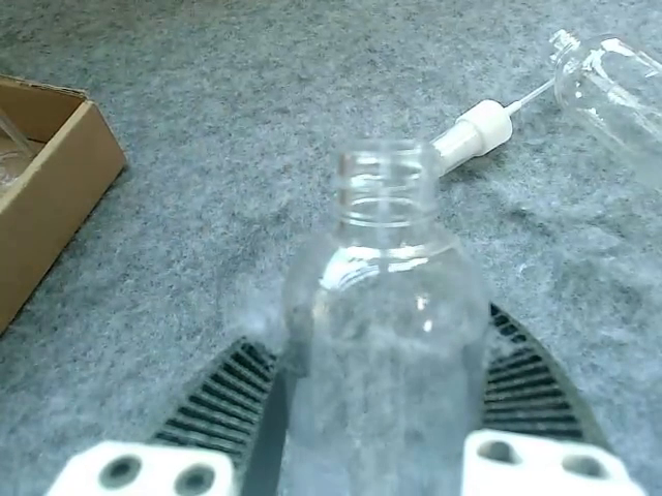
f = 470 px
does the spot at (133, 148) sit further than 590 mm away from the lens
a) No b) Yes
a) No
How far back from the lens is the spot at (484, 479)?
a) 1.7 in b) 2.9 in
b) 2.9 in
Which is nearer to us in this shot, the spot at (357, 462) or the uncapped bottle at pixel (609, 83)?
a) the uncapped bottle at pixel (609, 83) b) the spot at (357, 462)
b) the spot at (357, 462)
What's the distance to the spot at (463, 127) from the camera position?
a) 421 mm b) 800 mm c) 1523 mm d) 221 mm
d) 221 mm
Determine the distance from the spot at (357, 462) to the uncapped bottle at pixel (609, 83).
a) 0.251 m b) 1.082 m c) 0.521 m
a) 0.251 m
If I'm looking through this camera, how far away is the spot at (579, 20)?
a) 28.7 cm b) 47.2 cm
a) 28.7 cm
